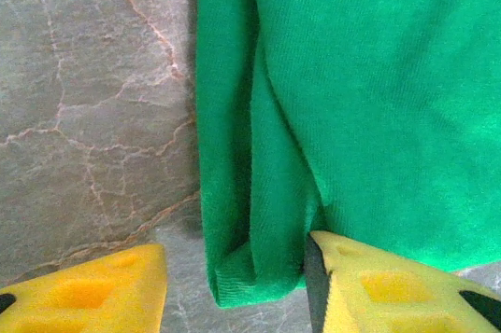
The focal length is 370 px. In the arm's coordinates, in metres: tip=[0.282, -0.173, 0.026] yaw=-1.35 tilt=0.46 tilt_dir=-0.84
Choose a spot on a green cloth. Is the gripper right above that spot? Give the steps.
Green cloth: pixel (366, 20)
Where the gripper would land: (234, 251)
Offset right in the picture ≈ 0.043 m
Offset up in the picture ≈ 0.057 m
Picture right, in the arm's axes = (cos(yaw), sin(yaw)) = (cos(-1.35), sin(-1.35)) = (0.219, -0.976)
Picture up, in the arm's axes = (-sin(yaw), cos(yaw)) = (0.976, 0.219)
Move = offset right * picture right + offset up * picture up = 0.043 * (0.219, -0.976) + 0.057 * (0.976, 0.219) = (0.065, -0.029) m
Target = tip + move = (0.282, -0.173) + (0.065, -0.029) = (0.347, -0.202) m
Length of the move = sqrt(0.065^2 + (-0.029)^2) = 0.071 m
Lined up (within 0.02 m)? 0.071 >= 0.02, so no
